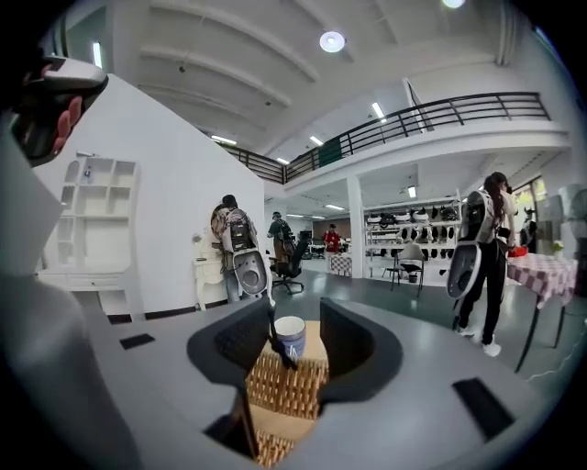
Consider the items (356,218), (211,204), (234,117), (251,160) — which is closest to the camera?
(211,204)

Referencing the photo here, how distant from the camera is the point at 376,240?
21.443 feet

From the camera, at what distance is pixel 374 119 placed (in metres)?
2.404

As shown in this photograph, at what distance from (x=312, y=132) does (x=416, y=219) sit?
5.234 metres

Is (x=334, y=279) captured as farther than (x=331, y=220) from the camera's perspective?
No

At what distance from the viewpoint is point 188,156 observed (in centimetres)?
144.0

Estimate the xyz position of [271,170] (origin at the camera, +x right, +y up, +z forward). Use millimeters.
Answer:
(-798, 2107, 4389)

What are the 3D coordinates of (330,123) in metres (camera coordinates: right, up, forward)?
(1.399, 4.267, 4.485)

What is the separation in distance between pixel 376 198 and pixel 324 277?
399.2 centimetres

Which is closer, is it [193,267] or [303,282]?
[193,267]

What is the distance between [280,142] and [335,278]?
5232 mm

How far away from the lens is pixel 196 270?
122.9cm

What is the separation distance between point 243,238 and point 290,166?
405.5cm

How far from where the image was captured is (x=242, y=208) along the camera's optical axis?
6.667 feet

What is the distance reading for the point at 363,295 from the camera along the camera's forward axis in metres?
1.934

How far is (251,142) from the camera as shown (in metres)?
6.079

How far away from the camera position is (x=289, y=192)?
4410mm
